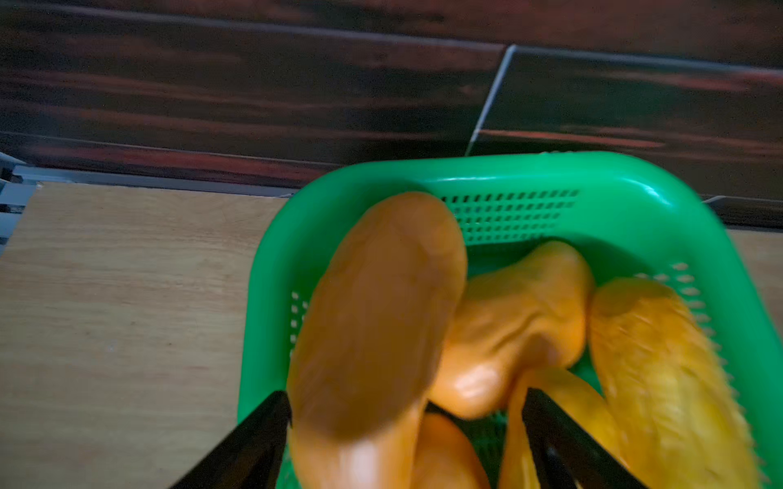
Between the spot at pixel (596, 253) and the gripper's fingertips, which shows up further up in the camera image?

The spot at pixel (596, 253)

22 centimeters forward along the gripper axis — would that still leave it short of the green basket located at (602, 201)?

No

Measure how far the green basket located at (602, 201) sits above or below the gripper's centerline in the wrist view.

3.7 centimeters up

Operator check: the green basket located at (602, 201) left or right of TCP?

Right

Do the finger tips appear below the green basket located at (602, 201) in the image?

Yes

